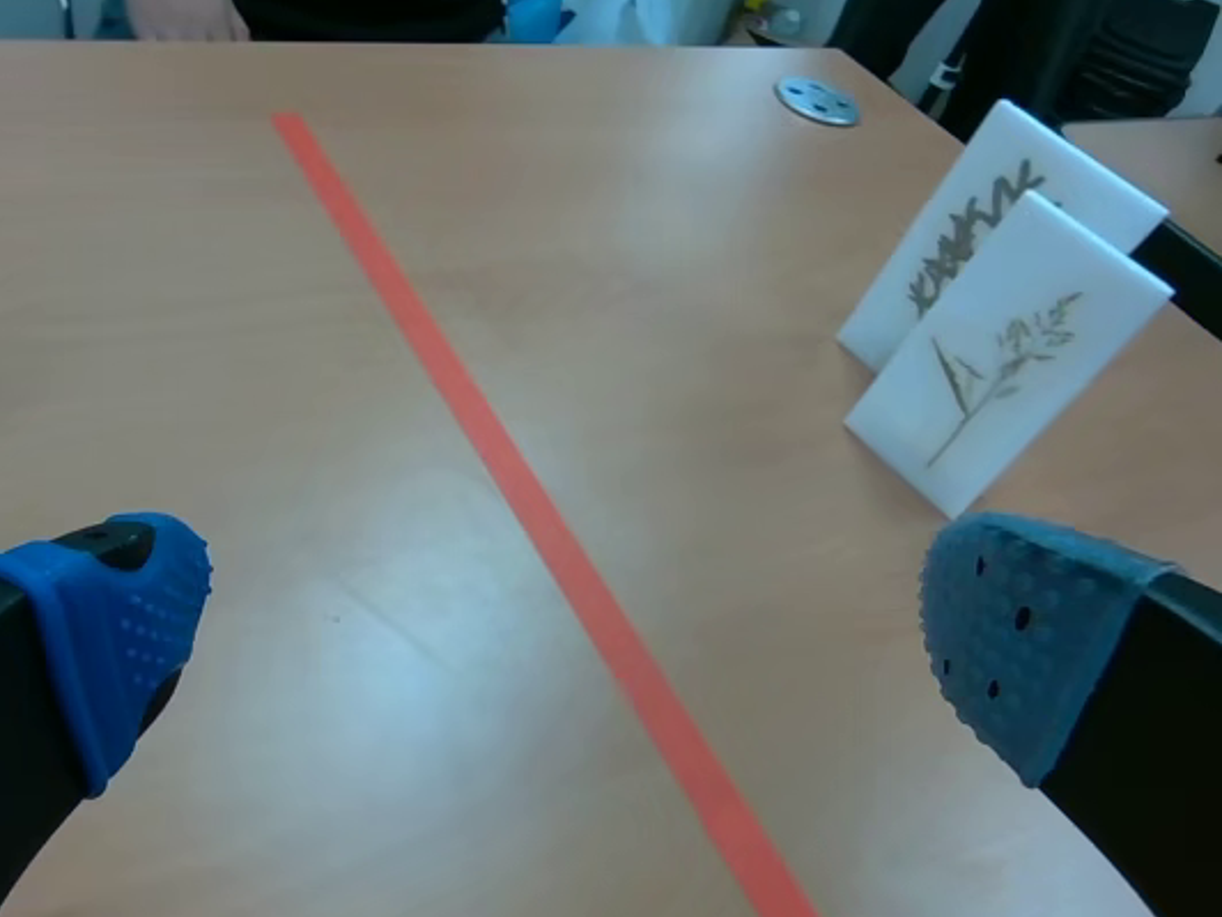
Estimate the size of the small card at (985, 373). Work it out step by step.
Physical size ~ 13.8 cm
Edges: (901, 472), (1098, 242)
Apparent size = sqrt((1098 - 901)**2 + (472 - 242)**2) = 303 px
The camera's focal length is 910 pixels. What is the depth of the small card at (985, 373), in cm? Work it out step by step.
Distance from the camera = focal length * physical size / apparent size = 910 * 13.8 / 303 = 41.4 cm
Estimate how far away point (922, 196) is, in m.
0.700
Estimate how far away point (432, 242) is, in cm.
50.4
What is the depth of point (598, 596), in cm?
37.2
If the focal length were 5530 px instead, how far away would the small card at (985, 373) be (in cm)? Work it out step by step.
Distance from the camera = focal length * physical size / apparent size = 5530 * 13.8 / 303 = 251.9 cm
